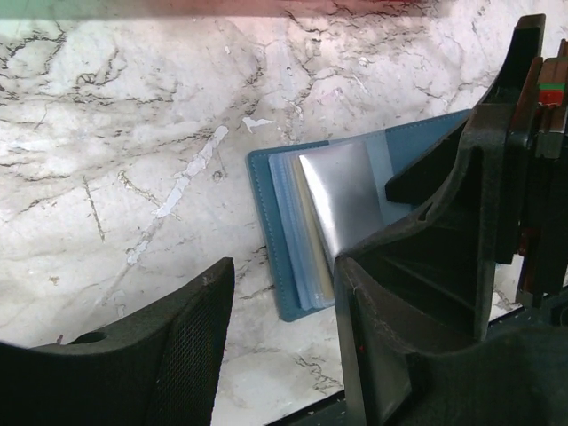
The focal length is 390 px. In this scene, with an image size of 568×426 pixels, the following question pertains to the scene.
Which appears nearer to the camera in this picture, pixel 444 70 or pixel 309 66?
pixel 309 66

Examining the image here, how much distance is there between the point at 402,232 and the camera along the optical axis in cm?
16.3

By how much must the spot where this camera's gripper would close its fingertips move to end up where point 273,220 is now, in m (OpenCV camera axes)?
(-0.006, -0.016, 0.079)

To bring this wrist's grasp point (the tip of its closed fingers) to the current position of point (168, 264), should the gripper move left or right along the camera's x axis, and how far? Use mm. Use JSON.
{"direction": "left", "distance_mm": 61}

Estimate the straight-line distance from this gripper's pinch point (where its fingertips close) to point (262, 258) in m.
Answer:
0.080

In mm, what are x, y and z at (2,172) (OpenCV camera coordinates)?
(-126, -18, 177)

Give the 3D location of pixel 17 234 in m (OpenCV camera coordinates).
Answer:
(-0.120, 0.010, 0.178)

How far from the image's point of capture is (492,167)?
0.385ft

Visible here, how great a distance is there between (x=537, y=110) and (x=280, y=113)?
150 mm

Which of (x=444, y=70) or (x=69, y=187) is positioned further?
(x=444, y=70)

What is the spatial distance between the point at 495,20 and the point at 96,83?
338mm

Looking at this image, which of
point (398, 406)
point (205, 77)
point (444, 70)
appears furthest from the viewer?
point (444, 70)

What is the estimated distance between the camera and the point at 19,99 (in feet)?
0.597

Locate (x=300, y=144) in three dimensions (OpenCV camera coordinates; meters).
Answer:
(0.011, -0.043, 0.241)

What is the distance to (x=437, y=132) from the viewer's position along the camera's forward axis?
0.269 m

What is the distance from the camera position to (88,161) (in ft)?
0.631

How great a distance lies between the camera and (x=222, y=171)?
22.1 cm

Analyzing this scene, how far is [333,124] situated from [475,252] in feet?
0.457

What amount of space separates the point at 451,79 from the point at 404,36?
55 mm

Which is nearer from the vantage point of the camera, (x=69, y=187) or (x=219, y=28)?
(x=69, y=187)

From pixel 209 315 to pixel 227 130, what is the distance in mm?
140

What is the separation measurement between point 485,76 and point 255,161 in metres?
0.235

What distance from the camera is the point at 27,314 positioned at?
6.99 inches

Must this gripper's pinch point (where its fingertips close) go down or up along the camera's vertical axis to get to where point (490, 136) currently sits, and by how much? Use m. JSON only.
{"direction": "up", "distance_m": 0.044}

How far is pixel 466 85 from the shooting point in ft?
1.035

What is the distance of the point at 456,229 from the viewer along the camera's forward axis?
0.146 meters

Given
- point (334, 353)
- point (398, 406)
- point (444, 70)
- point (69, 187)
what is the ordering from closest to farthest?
point (398, 406), point (69, 187), point (334, 353), point (444, 70)
